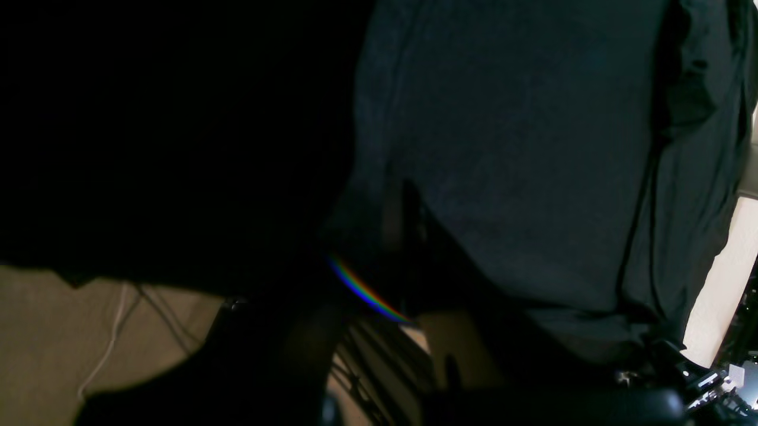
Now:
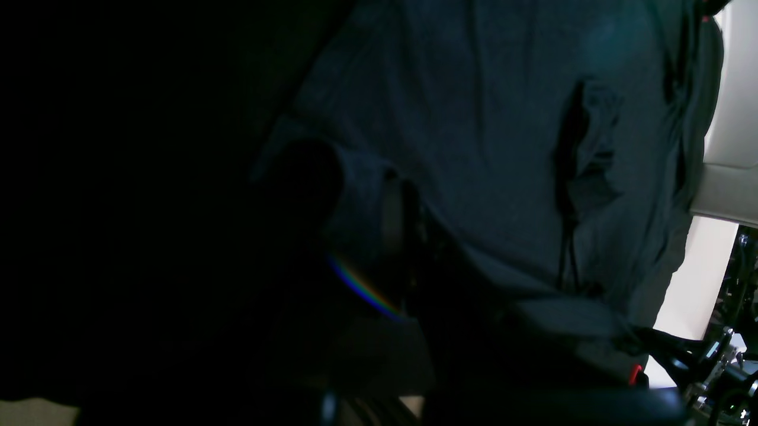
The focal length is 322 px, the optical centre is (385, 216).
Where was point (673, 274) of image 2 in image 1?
[715, 258]
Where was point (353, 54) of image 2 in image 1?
out of view
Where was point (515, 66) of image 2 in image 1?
out of view
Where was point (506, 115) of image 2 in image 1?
[590, 29]
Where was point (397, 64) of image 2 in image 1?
out of view
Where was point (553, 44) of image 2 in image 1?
out of view
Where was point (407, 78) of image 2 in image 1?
out of view
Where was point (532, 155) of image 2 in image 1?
[610, 84]
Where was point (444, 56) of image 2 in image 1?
out of view
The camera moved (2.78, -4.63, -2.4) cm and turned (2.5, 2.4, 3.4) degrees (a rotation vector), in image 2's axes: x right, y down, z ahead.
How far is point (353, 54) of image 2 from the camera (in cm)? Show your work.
In image 1: out of view, so can't triangulate
Estimated depth ~ 16.7 cm
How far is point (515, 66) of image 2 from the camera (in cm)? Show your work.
In image 1: out of view, so can't triangulate
Estimated depth ~ 24.5 cm
